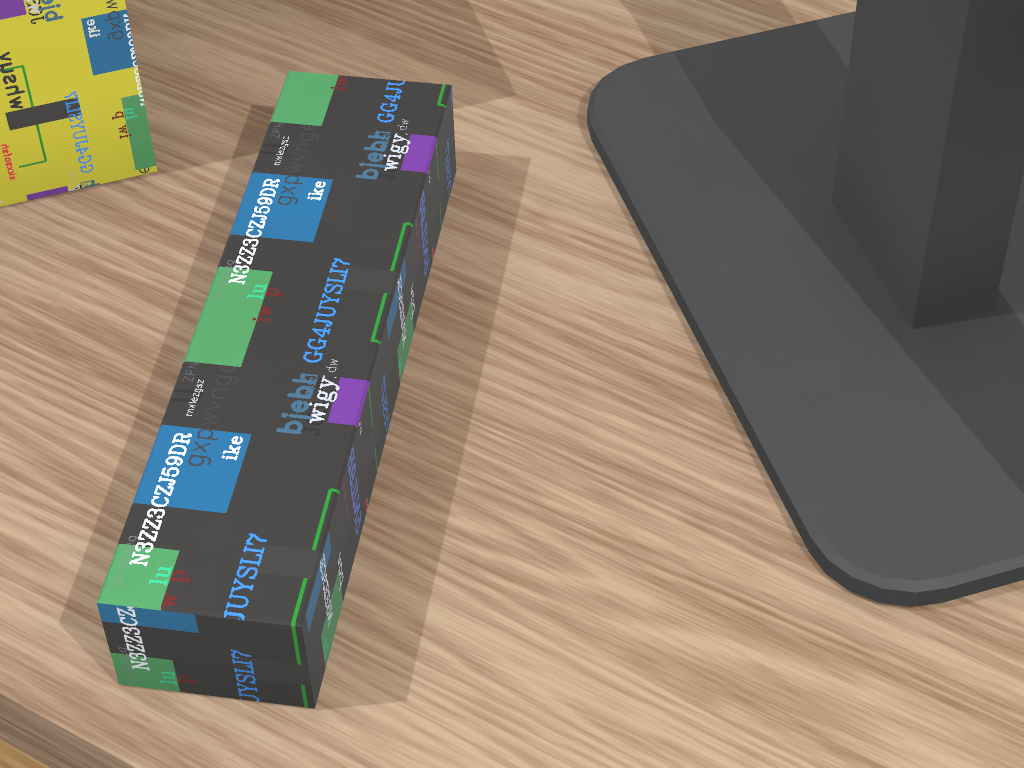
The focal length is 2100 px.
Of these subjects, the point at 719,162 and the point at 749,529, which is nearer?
the point at 749,529

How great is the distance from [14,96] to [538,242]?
0.158 meters

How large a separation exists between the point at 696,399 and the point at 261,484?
0.130 meters

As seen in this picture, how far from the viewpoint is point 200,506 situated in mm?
508

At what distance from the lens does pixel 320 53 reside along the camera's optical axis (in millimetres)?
681

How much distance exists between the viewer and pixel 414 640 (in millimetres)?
523

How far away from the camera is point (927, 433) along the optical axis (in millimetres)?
553

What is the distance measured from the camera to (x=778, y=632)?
52.3 cm

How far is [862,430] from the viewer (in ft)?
1.817

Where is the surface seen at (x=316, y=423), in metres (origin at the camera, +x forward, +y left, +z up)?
(0.526, 0.049, -0.010)

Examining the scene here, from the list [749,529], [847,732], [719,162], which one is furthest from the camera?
[719,162]

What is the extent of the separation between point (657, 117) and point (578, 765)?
0.226 meters

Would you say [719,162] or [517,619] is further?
[719,162]

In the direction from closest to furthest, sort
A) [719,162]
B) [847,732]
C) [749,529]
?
1. [847,732]
2. [749,529]
3. [719,162]

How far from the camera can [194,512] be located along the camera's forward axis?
0.507 meters

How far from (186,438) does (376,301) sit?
6.6cm

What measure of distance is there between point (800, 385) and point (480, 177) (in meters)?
0.131

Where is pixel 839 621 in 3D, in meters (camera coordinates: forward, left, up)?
(0.525, -0.082, -0.059)

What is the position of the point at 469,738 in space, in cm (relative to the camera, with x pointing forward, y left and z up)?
(50.3, 1.0, -8.5)

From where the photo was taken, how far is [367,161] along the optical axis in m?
0.592

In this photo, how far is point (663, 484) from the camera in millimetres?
556
